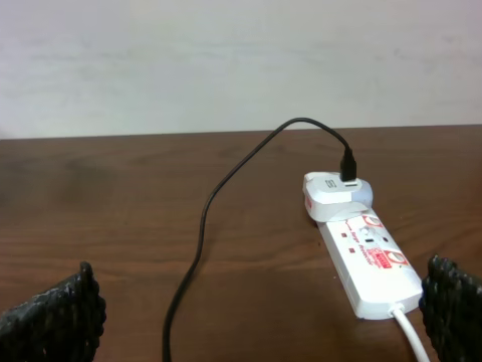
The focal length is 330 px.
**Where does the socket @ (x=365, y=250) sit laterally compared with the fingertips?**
Right 10.5 cm

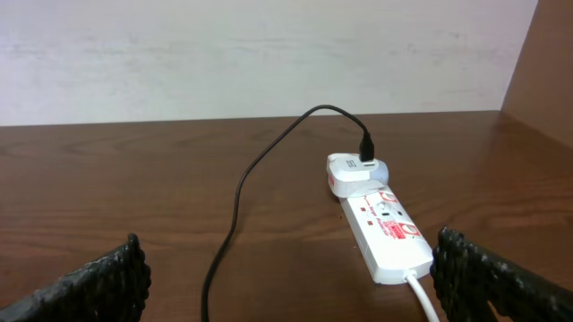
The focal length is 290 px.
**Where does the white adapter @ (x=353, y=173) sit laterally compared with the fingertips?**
Right 8.0 cm

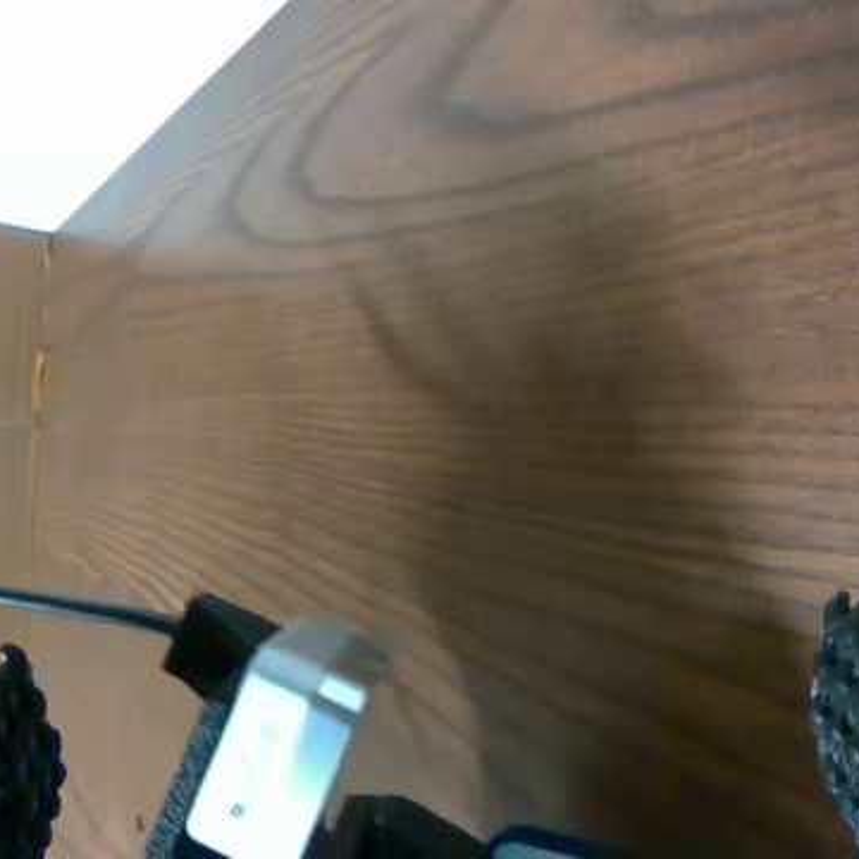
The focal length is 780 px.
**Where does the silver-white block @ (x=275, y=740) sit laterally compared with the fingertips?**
Left 2.6 cm

